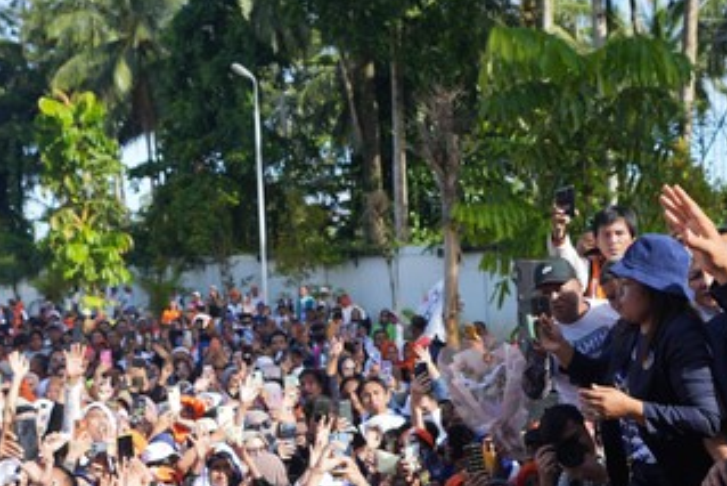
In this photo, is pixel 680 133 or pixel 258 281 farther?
pixel 258 281

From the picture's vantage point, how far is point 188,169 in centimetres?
3955

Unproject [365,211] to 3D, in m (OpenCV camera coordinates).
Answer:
(0.07, -0.92, 36.92)

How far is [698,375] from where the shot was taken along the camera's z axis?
427cm

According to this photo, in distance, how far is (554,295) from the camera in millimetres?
5935

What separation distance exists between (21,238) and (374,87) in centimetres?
2679

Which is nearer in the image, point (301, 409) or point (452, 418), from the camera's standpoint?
point (452, 418)

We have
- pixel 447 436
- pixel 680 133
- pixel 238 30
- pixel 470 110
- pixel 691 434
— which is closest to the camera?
pixel 691 434

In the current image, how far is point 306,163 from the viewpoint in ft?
130

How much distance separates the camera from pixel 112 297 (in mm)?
35963

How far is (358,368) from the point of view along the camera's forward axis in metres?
14.7

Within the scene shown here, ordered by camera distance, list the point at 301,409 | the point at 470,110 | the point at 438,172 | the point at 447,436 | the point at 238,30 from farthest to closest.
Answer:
the point at 238,30 → the point at 470,110 → the point at 438,172 → the point at 301,409 → the point at 447,436

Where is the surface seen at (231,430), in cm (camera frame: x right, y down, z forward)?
(-108, 153, 1025)

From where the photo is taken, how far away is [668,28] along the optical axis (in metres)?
39.4

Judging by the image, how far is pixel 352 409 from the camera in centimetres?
1170

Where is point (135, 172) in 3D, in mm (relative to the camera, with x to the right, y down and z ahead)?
(-7785, -2394, 43497)

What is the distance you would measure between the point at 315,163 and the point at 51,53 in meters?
20.6

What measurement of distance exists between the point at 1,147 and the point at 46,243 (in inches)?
963

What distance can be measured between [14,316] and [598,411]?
31.6 meters

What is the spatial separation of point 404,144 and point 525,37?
1947 cm

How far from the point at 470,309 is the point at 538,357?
22322 mm

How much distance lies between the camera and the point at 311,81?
1612 inches

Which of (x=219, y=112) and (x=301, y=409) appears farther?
(x=219, y=112)
